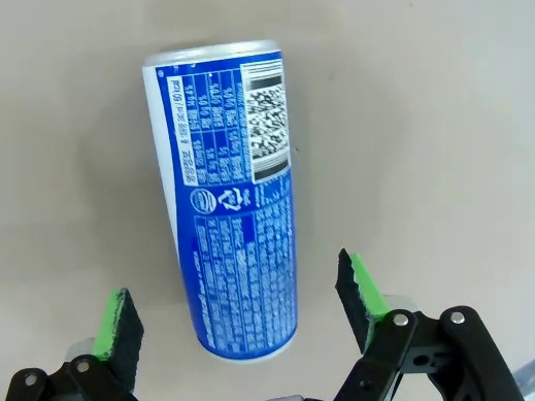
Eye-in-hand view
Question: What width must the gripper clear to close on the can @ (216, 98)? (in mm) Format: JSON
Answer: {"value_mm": 47}

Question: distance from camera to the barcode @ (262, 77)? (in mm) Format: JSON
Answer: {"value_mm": 119}

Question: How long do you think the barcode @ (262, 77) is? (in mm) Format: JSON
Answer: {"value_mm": 39}

